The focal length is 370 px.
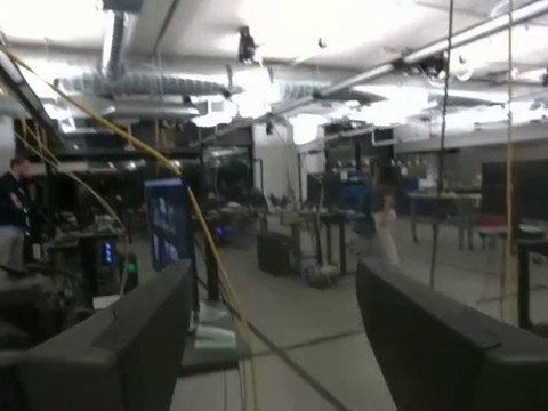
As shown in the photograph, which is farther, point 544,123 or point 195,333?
point 544,123

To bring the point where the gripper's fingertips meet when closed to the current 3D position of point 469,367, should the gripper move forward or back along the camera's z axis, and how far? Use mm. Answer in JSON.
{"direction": "back", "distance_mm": 44}

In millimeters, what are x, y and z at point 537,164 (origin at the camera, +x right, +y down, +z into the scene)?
(1784, -276, 2651)

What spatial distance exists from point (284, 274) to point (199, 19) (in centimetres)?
358.7

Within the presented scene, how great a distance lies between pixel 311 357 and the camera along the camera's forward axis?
313.0cm

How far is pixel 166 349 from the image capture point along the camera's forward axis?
0.077 metres

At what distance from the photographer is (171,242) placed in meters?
1.119

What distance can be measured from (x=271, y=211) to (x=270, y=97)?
1778 millimetres

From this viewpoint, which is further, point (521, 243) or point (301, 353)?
point (301, 353)

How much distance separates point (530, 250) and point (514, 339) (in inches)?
122.28

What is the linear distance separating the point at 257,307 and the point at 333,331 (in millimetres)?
1062

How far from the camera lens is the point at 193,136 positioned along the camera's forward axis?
593.4 cm

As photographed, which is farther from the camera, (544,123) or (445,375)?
(544,123)

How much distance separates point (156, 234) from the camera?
129.0 cm

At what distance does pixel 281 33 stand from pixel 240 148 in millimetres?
2057

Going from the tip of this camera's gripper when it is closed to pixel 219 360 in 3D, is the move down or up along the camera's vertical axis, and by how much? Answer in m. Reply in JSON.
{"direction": "down", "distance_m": 0.415}

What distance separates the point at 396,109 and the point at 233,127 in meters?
2.578

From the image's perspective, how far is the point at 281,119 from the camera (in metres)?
5.966

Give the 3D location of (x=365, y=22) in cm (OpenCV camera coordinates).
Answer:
(102.2, -205.9, 424.2)

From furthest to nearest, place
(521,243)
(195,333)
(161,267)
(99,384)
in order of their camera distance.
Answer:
(521,243) → (161,267) → (195,333) → (99,384)

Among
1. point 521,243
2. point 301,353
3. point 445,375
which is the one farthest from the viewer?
point 301,353

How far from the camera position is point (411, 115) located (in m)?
5.956

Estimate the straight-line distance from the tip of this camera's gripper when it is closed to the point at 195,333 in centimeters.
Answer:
112.7

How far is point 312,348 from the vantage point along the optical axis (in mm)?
3292

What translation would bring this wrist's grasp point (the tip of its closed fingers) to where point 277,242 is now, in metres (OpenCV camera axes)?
(0.043, 0.538, 5.479)

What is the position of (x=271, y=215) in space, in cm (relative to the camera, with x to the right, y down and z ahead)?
(-6.2, 15.7, 601.9)

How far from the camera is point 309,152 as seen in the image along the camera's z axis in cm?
597.6
